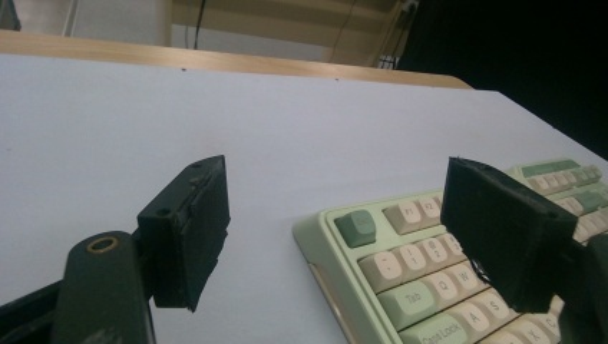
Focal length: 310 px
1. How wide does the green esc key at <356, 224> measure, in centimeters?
1.9 centimeters or so.
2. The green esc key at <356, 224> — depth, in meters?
About 0.170 meters.
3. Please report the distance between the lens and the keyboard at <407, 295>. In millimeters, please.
The camera is 151 millimeters from the keyboard at <407, 295>.
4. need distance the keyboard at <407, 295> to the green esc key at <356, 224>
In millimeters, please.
~43 millimeters
